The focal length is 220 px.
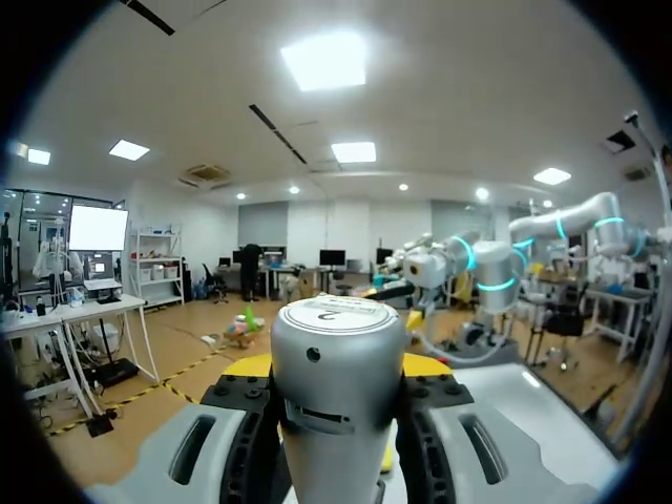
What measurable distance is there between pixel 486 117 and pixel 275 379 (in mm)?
2834

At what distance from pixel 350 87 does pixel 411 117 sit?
0.819m

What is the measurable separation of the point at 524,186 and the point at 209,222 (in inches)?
289.82

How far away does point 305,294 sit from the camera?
371.8cm

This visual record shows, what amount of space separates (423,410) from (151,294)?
509.6 centimetres

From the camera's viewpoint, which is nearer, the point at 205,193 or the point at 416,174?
the point at 416,174

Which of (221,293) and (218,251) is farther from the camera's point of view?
(218,251)

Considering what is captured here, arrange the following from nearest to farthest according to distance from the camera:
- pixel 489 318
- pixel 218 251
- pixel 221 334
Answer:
pixel 489 318 → pixel 221 334 → pixel 218 251

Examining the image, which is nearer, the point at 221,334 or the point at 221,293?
the point at 221,334

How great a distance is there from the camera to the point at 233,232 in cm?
564.2

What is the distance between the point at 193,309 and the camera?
11.774ft

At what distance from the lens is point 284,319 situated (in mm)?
73

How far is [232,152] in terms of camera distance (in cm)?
281.0

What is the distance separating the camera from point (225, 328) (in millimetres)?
2882

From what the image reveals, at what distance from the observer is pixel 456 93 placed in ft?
4.876

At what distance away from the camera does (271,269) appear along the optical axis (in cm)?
519.5

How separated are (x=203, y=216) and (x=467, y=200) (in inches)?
257.25

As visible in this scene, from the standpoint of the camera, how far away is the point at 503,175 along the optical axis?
10.187 feet

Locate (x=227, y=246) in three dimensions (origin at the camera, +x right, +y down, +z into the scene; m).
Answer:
(-3.064, -0.365, 5.443)

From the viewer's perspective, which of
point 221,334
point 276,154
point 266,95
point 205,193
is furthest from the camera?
point 205,193

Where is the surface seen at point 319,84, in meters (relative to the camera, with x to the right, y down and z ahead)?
(-0.188, -1.537, 1.500)

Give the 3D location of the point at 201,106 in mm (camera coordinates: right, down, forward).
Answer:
(-1475, -1615, 1573)

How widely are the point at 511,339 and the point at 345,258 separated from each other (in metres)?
4.062
